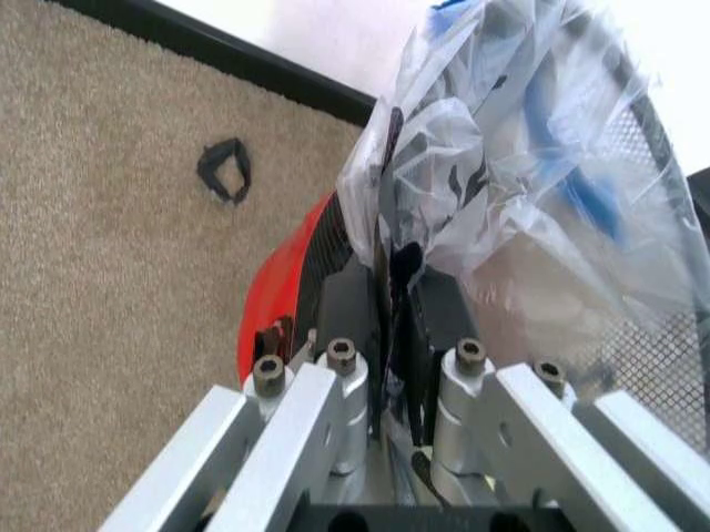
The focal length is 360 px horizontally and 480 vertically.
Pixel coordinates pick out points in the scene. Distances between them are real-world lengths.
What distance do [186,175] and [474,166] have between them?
401 millimetres

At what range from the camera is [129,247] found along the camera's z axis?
15.51 inches

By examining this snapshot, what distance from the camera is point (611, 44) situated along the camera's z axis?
0.17 metres

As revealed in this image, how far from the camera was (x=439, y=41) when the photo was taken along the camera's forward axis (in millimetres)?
119

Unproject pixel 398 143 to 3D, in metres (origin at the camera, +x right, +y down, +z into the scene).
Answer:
(0.013, -0.028, 0.107)

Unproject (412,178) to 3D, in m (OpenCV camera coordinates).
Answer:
(0.017, -0.020, 0.108)

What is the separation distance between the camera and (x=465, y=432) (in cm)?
9.1

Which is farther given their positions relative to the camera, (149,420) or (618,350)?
(149,420)

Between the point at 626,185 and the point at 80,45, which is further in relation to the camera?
the point at 80,45

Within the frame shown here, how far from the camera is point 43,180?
372mm

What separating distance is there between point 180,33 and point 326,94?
0.609 feet

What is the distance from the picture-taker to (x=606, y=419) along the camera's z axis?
0.07m

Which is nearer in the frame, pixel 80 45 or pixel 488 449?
pixel 488 449

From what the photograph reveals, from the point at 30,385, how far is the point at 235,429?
0.39 meters

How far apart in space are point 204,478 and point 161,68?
0.48m

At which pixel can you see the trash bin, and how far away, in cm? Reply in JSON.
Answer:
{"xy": [649, 333], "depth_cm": 21.8}

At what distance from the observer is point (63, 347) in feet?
1.16

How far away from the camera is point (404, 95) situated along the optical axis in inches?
4.36
